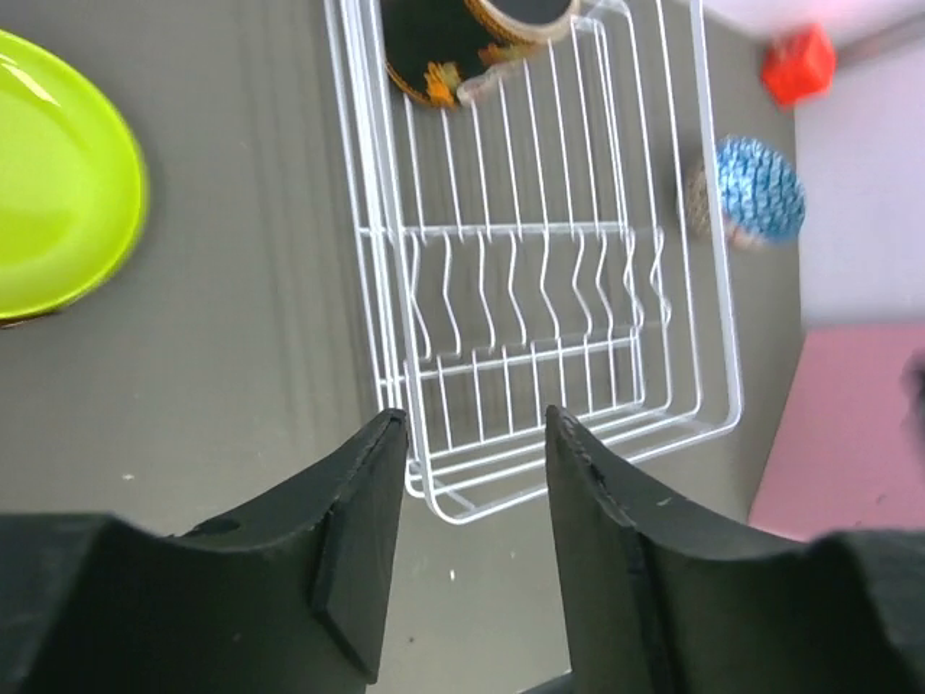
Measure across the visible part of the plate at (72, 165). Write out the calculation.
Real size ≈ 12.6 cm
Edges: (73, 70), (73, 301)
Size in the image = 301 - 70 = 231 px
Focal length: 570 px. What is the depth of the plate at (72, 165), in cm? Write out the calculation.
Distance from the camera = focal length × real size / size in the image = 570 × 12.6 / 231 = 31.1 cm
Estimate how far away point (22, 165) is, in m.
0.300
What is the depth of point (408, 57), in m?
0.389
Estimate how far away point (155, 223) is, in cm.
34.7
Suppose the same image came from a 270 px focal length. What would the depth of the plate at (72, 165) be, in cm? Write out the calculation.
Distance from the camera = focal length × real size / size in the image = 270 × 12.6 / 231 = 14.7 cm
